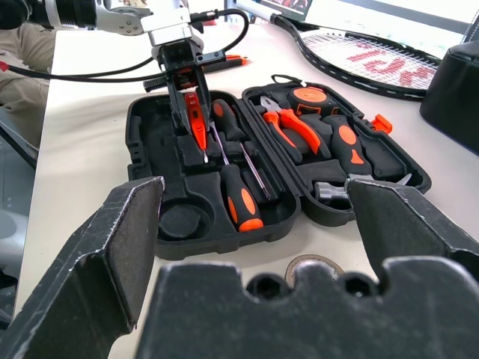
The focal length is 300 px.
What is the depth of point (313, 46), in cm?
65.4
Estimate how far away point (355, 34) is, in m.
0.69
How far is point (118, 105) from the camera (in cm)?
42.3
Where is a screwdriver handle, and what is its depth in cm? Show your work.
Location: (242, 203)
Endpoints: (227, 201), (251, 193)
Apparent size = sqrt((251 - 227)**2 + (201 - 193)**2) = 25 px
Actual size ~ 2.2 cm
Distance from the camera = focal length * actual size / apparent size = 300 * 2.2 / 25 = 26.4 cm
